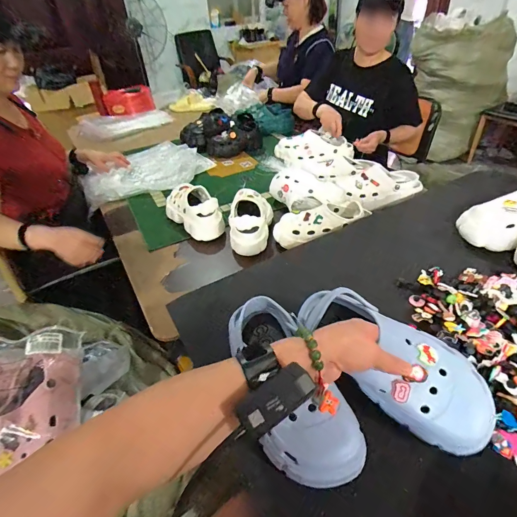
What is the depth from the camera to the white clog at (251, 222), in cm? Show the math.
Opposite edges: (255, 190), (242, 255)
Physical span across the view ≈ 19.4 cm
Span in the image = sqrt((255 - 242)^2 + (255 - 190)^2) = 66 px
Focal length ≈ 330 px
Depth = focal length * physical span / span in the image = 330 * 19.4 / 66 = 97.0 cm
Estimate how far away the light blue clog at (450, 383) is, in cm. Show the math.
Opposite edges: (307, 298), (492, 435)
Physical span across the view ≈ 29.4 cm
Span in the image = sqrt((492 - 307)^2 + (435 - 298)^2) = 230 px
Depth = focal length * physical span / span in the image = 330 * 29.4 / 230 = 42.2 cm
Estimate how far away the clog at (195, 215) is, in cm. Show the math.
Opposite edges: (172, 190), (223, 233)
Physical span across the view ≈ 20.6 cm
Span in the image = sqrt((223 - 172)^2 + (233 - 190)^2) = 67 px
Depth = focal length * physical span / span in the image = 330 * 20.6 / 67 = 101.5 cm
